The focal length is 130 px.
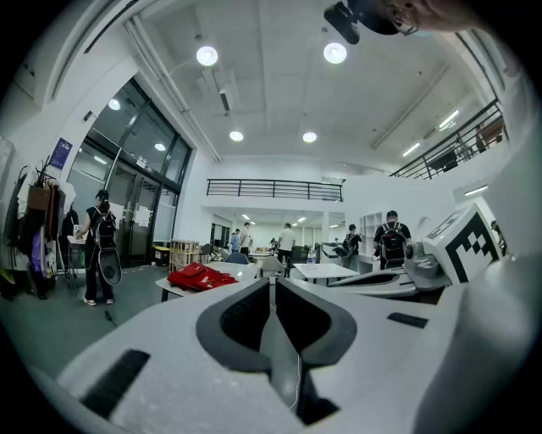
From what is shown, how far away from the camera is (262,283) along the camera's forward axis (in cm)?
9.4

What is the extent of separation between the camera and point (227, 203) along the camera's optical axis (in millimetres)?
4942

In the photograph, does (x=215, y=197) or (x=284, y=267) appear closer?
(x=284, y=267)

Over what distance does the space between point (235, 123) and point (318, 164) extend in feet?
12.123

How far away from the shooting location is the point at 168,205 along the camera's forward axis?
3467 millimetres

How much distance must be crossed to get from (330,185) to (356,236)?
2.515 meters

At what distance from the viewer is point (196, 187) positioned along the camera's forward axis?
436.4 cm

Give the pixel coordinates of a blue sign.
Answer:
(60, 153)

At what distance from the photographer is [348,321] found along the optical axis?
44mm

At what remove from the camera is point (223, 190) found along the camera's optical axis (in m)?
5.066

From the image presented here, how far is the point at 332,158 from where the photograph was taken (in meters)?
4.966

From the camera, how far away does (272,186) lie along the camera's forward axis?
5.012 metres

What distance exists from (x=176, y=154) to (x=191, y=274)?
459.5 cm

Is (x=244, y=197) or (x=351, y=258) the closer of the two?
(x=351, y=258)

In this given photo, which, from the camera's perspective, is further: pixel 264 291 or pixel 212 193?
pixel 212 193

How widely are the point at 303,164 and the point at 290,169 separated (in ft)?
2.104

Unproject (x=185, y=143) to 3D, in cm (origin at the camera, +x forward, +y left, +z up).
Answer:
(381.0, 309.2, 266.3)

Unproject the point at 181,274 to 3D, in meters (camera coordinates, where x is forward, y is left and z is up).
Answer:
(0.722, 0.601, -0.391)
